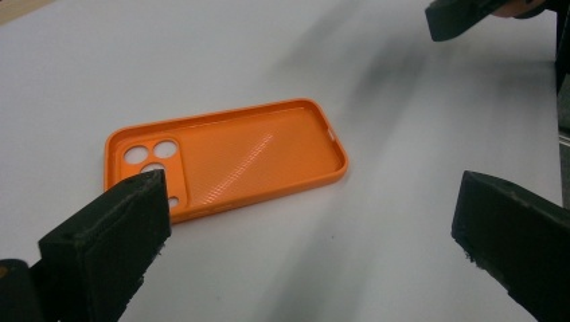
Looking at the orange phone case near x=222, y=157 and the spot at x=465, y=90, the one further back is the spot at x=465, y=90.
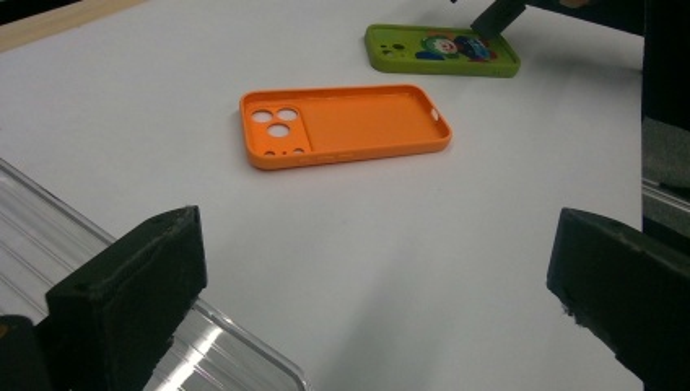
Looking at the spot at x=166, y=38 and the orange phone case near x=347, y=124, the one further back is the spot at x=166, y=38.
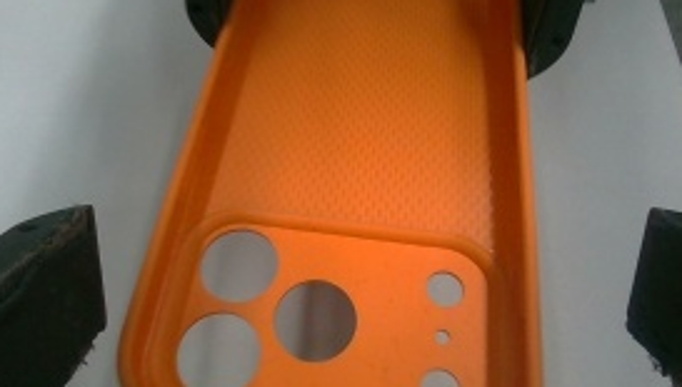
Looking at the spot at x=643, y=318 and the spot at x=473, y=193, the one further back is the spot at x=473, y=193.
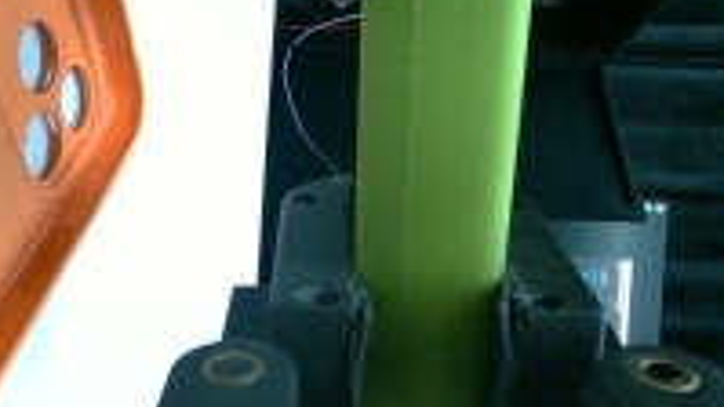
Looking at the spot at x=565, y=168 and the green case near x=438, y=114, the one further back is the spot at x=565, y=168.
